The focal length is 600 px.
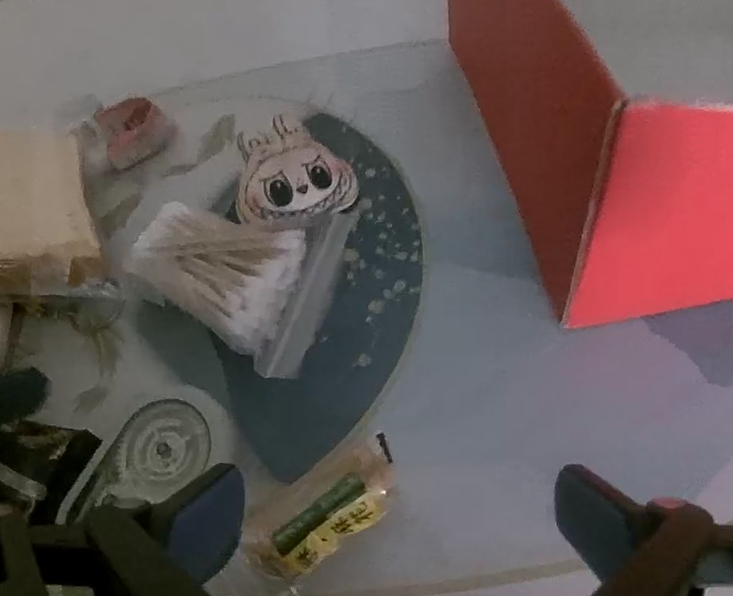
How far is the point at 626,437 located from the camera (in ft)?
0.616

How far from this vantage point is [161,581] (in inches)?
2.62

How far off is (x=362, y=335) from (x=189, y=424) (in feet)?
0.253

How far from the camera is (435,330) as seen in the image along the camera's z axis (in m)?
0.227

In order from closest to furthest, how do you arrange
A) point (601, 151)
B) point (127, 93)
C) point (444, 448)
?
point (601, 151), point (444, 448), point (127, 93)

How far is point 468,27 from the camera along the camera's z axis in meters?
0.273

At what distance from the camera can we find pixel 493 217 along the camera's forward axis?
253 mm

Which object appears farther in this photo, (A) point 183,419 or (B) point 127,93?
(B) point 127,93

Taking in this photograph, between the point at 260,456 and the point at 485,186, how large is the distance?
153 millimetres

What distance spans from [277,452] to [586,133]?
0.149 meters

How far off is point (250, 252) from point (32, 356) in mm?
126

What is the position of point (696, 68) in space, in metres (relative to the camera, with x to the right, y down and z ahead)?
(0.181, -0.133, 0.280)

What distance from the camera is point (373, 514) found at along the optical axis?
18.0 centimetres

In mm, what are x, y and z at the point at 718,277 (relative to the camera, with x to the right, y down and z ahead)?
(127, -9, 189)

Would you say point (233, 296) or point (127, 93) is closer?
point (233, 296)

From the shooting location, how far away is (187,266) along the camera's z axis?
23.3cm

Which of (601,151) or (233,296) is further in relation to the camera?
(233,296)

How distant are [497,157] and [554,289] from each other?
0.290 feet

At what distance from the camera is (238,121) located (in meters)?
0.329

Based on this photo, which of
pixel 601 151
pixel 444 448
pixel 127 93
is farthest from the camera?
pixel 127 93

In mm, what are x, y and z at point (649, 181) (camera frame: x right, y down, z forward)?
(75, -32, 145)

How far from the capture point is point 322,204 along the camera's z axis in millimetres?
241

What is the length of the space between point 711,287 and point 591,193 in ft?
0.265
